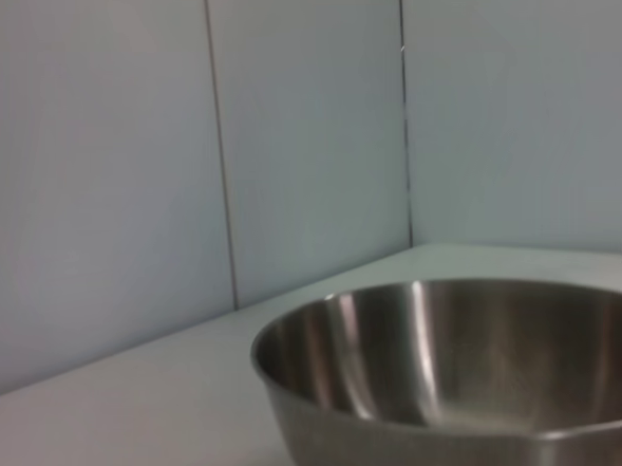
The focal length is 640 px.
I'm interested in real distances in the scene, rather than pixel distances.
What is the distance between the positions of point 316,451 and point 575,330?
18.7cm

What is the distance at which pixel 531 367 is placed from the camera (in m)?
0.385

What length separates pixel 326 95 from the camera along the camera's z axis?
0.812 metres

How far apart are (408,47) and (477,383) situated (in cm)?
65.2

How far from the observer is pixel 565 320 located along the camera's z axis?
1.230 ft

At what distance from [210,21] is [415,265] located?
15.90 inches

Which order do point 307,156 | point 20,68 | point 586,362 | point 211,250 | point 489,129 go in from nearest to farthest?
point 586,362, point 20,68, point 211,250, point 307,156, point 489,129

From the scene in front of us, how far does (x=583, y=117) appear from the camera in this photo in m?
0.826

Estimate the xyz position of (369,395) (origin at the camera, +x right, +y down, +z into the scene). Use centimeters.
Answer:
(3.6, 10.0, 39.5)

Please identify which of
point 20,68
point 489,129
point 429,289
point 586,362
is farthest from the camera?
point 489,129

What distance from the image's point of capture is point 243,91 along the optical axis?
0.702 m

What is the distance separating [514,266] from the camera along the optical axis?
805 mm

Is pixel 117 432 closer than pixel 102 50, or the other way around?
pixel 117 432

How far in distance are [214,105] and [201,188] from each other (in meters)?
0.089

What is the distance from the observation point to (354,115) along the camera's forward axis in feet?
2.822

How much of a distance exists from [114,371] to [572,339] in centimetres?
37.1

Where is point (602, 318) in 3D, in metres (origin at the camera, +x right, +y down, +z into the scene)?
(0.160, 0.047, 0.358)

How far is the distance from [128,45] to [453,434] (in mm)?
490

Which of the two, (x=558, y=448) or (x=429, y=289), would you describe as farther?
(x=429, y=289)

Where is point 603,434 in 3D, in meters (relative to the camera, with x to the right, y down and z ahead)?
(0.098, 0.068, 0.218)

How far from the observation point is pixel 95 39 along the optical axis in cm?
56.6

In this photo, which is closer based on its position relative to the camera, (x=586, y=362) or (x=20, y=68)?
(x=586, y=362)

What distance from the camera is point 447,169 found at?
3.099ft
